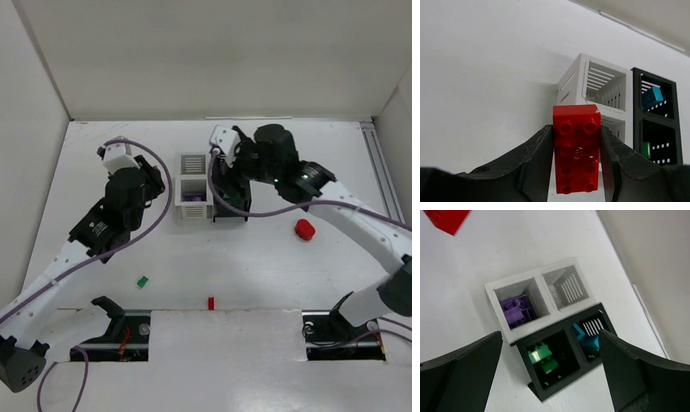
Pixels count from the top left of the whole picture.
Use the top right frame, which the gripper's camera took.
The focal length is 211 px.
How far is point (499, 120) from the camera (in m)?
0.39
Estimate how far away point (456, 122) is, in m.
0.36
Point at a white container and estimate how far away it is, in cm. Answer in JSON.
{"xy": [596, 88], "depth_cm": 44.2}
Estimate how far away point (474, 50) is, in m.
0.41
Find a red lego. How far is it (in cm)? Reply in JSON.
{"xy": [577, 149], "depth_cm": 14.3}
